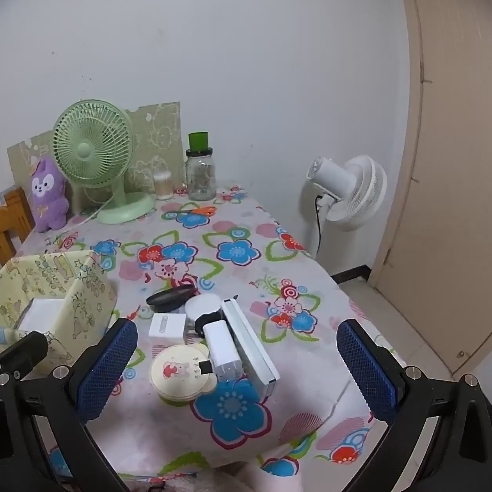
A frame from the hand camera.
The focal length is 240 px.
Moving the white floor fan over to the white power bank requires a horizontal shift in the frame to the left.
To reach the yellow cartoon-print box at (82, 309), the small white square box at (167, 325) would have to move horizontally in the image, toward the left.
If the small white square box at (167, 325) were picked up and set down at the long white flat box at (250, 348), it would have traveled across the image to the right.
